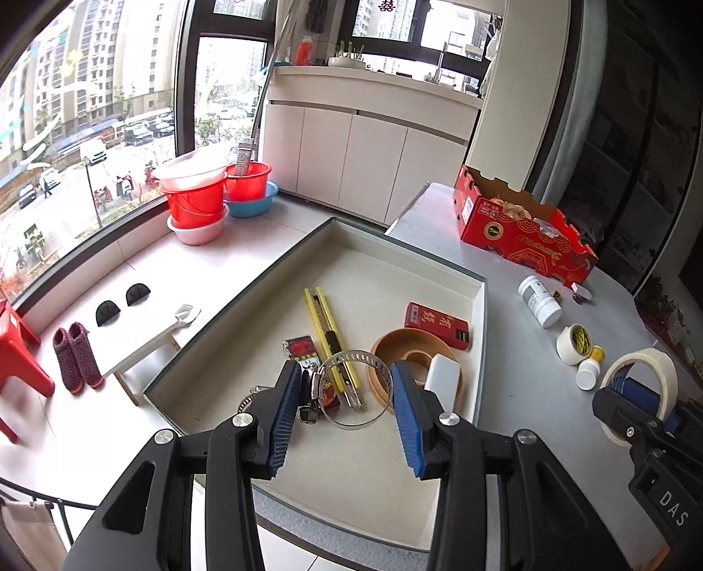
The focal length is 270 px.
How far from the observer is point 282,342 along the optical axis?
206 millimetres

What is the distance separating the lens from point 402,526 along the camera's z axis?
0.404 feet

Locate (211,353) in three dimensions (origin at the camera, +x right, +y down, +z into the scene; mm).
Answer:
(-107, 51, 183)

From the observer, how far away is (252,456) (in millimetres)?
62

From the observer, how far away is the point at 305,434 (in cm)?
16.4

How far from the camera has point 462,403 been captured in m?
0.194

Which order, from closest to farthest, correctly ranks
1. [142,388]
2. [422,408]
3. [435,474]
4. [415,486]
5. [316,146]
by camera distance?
[435,474], [422,408], [415,486], [142,388], [316,146]

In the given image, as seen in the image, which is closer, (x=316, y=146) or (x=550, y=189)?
(x=550, y=189)

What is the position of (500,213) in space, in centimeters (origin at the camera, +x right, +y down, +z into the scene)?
(24.4, -12.0, 38.6)

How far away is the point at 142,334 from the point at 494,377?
76.5cm

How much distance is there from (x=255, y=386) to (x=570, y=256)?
1.745 ft

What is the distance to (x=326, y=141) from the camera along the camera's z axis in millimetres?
1295

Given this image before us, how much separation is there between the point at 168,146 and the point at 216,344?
4.691ft

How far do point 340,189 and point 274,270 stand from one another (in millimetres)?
1291

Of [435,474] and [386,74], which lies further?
[386,74]

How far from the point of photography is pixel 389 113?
1085 mm

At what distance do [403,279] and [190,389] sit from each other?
0.821 ft

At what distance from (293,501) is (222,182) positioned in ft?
4.175

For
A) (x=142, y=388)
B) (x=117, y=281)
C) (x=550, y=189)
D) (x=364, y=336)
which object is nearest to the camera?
(x=364, y=336)

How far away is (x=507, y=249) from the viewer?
420mm

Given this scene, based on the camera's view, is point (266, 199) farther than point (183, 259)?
Yes

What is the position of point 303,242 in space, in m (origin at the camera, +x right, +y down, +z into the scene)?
(-0.051, -0.047, 0.285)

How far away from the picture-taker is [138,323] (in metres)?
0.570
